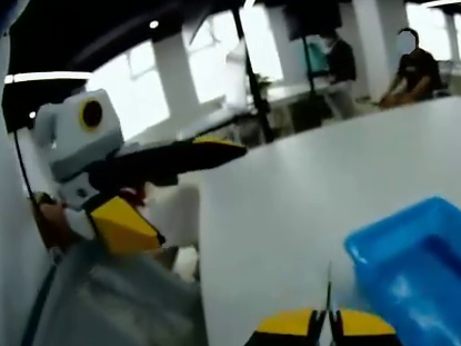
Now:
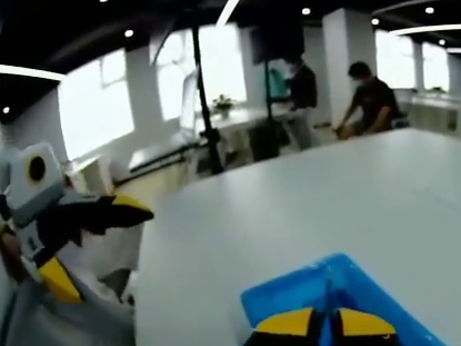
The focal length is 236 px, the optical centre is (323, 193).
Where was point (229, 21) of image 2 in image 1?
[256, 3]
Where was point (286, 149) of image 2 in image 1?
[329, 121]
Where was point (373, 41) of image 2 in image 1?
[405, 14]
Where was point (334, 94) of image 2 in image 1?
[371, 67]
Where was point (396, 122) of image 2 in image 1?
[437, 92]
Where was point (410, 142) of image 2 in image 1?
[456, 108]
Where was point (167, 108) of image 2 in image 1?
[201, 92]
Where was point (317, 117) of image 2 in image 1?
[357, 90]
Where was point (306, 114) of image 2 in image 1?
[347, 86]
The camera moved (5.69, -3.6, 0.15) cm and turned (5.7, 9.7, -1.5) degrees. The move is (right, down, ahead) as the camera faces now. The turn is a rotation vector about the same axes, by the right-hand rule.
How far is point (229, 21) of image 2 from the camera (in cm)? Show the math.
Same point in image 1: (256, 3)
Lens distortion: too large to triangulate
Estimated depth ≈ 312.8 cm
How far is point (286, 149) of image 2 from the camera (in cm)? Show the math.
Same point in image 1: (329, 121)
Lens distortion: small
Without the rotation = (329, 121) rotated by (-5.7, -9.7, 1.5) degrees = (291, 145)
Parallax in x = 291 − 286 = 5 px, too small to triangulate
Estimated depth ≈ 237.7 cm
